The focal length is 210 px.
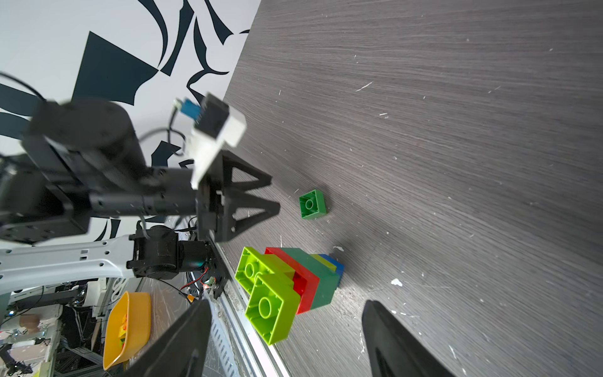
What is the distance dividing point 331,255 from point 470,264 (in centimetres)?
14.6

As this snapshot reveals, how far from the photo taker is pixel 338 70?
344 millimetres

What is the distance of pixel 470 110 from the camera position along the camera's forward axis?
21.4cm

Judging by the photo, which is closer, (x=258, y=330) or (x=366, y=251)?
(x=258, y=330)

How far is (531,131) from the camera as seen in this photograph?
18.2 cm

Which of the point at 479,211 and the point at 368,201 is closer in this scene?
the point at 479,211

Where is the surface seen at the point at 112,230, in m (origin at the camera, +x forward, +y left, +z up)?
(0.652, 0.550, -0.116)

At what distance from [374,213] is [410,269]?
6.7 cm

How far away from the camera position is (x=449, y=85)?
0.23 meters

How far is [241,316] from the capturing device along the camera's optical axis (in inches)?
15.01

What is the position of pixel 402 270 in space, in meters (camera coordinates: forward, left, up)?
(0.227, -0.120, -0.080)

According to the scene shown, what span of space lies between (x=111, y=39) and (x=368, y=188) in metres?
0.65

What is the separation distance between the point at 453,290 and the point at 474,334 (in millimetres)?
33

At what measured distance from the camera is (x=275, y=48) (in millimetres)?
486

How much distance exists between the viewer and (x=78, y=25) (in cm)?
45.6

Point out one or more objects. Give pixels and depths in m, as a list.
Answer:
- yellow bin (127, 326): 0.570 m

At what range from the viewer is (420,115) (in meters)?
0.24
